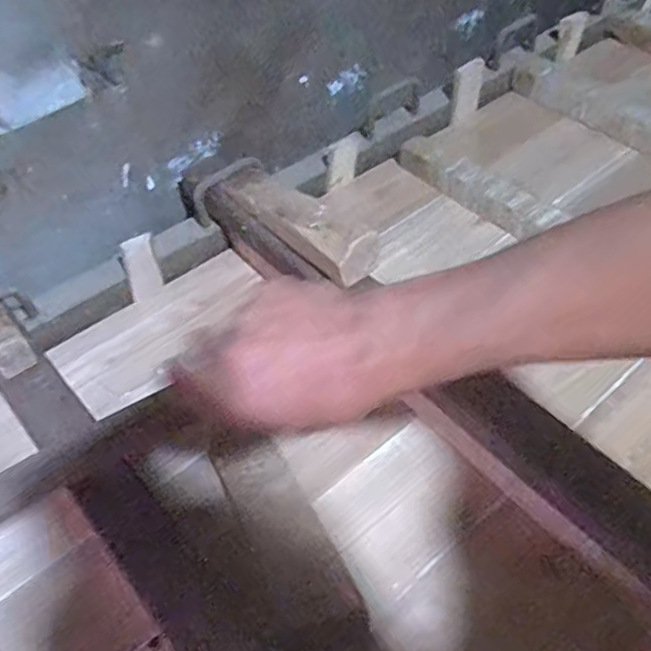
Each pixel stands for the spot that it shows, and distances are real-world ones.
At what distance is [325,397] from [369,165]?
0.739 meters

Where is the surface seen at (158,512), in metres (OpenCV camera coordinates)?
(-0.159, 0.178, 0.594)

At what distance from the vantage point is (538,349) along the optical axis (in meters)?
0.325

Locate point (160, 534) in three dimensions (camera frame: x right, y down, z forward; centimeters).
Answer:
(-15.3, 19.4, 57.9)

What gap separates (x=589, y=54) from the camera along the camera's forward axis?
114.1 centimetres

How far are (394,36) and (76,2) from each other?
0.553 meters

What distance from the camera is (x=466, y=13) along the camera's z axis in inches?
46.58

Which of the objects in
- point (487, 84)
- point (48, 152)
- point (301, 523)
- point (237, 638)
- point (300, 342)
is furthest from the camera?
point (487, 84)

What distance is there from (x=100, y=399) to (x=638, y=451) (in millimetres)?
628

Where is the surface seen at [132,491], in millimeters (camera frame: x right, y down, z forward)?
(-185, 158, 596)

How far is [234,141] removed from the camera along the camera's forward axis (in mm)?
987

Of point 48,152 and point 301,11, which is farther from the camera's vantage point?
point 301,11

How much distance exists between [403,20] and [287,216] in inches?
20.57

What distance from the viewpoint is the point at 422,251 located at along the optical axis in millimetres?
917

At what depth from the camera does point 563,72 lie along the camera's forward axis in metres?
1.108

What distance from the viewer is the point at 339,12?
1011 millimetres

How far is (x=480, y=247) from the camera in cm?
93.8

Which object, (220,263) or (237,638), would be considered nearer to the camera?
(237,638)

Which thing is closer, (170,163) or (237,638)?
(237,638)

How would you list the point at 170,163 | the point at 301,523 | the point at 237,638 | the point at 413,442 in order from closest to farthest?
the point at 237,638 → the point at 301,523 → the point at 413,442 → the point at 170,163

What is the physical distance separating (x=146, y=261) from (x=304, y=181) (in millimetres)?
287

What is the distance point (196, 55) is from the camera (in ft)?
2.805

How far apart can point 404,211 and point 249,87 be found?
30.6 cm
